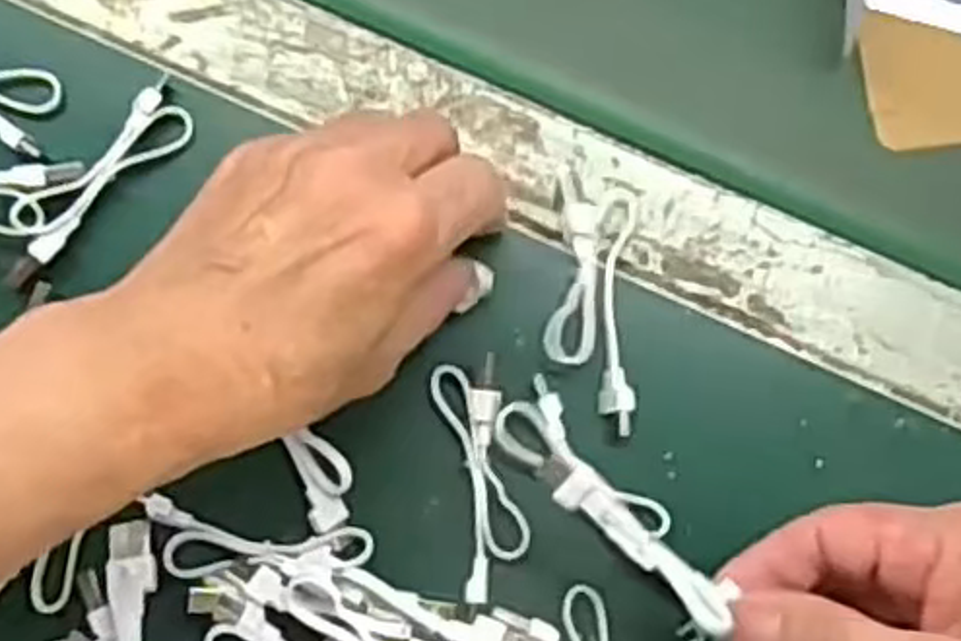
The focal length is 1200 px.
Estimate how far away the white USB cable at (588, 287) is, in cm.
39.0
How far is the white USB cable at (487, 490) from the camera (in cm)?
37.6
